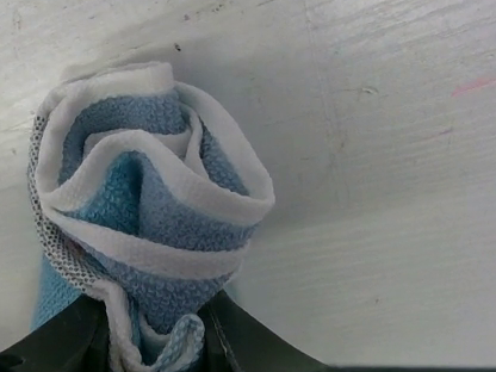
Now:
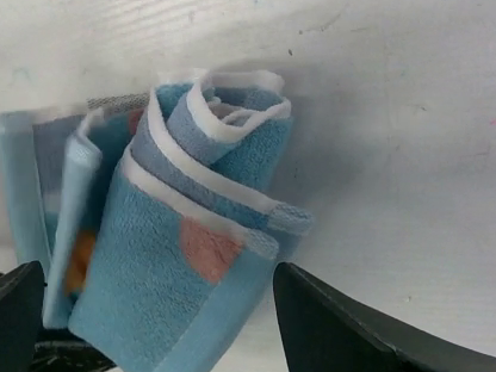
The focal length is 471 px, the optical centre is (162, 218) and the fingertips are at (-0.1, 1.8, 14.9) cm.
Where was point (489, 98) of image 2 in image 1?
[449, 64]
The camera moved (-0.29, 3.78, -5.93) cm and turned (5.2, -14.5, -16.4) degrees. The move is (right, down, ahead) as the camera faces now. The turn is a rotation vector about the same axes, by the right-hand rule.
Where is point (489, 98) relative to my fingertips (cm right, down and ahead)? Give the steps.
In image 1: (449, 64)
Lens distortion: small
With the camera's turn undone = (449, 64) rotated by (-5.2, 14.5, 16.4) degrees = (673, 204)
Parallax in x = 673 - 489 = 184 px
Pixels from centre = 673 - 162 = 511 px
Depth = (focal length · move right - pixels from centre · move ahead) / parallax = (471 · (-0.29) - 511 · (-5.93)) / 184 = (-136.59 - (-3030.23)) / 184 = 2893.64 / 184 = 15.7 cm
Right of the camera ≈ 11.1 cm
Down from the camera ≈ -4.1 cm
From the fingertips = (right, down, depth) - fingertips = (11.1, -4.1, 15.7) - (-0.1, 1.8, 14.9) = (11.2, -5.9, 0.8) cm
Would the fingertips close on that exact spot? no
